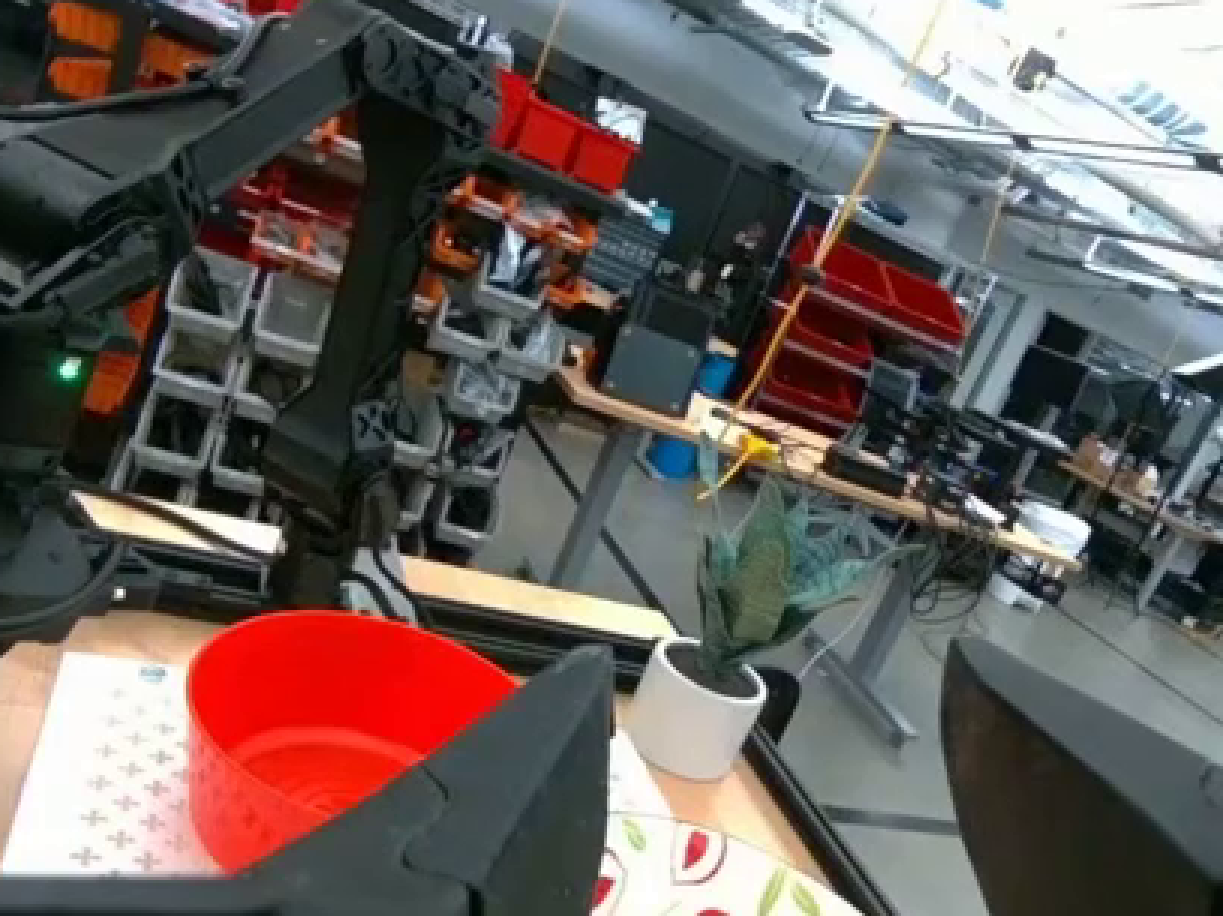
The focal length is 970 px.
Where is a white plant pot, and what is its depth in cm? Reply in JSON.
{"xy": [686, 728], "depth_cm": 73.1}
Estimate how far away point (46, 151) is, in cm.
41.8
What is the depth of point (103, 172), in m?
0.420
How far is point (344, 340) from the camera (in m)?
0.644
